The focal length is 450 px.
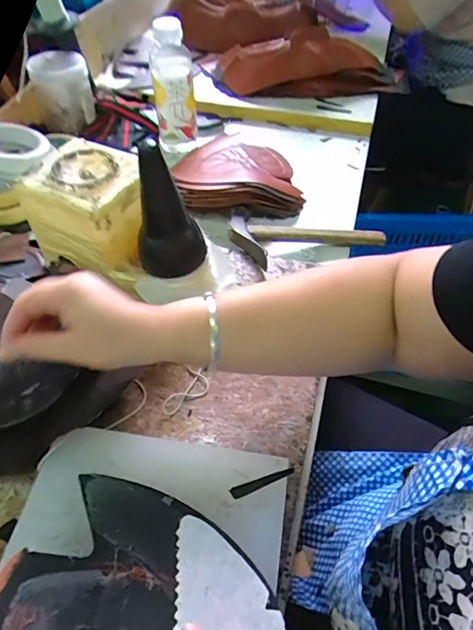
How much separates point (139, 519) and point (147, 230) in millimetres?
259

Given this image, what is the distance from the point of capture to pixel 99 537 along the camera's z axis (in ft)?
1.069

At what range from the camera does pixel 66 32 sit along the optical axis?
694 millimetres

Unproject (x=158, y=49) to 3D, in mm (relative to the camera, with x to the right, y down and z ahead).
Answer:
(-114, -388, 661)

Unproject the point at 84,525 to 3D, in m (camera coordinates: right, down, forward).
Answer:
(-0.112, 0.154, 0.332)

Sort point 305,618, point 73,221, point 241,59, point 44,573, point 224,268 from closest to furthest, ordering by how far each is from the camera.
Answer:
point 44,573
point 305,618
point 73,221
point 224,268
point 241,59

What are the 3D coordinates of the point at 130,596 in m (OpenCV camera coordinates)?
(-0.071, 0.188, 0.302)

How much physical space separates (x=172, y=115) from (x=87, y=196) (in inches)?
13.54

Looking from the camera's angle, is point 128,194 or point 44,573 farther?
point 128,194

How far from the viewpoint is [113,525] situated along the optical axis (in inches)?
12.99

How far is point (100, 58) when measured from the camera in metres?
0.892

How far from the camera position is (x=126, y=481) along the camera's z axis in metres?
0.346

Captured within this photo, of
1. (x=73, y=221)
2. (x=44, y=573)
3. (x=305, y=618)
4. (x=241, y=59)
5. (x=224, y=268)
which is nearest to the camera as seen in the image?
(x=44, y=573)

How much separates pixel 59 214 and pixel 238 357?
9.56 inches

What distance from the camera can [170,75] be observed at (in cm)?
67.9

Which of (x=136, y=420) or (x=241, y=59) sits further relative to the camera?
(x=241, y=59)

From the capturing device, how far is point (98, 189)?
1.460 feet

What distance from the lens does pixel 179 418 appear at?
41.9 centimetres

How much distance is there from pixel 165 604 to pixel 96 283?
22.8 centimetres

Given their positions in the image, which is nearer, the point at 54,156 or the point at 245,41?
the point at 54,156

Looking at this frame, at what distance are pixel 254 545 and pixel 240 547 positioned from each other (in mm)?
11

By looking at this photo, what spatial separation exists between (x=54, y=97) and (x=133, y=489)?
685 millimetres

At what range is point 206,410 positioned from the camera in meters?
0.425
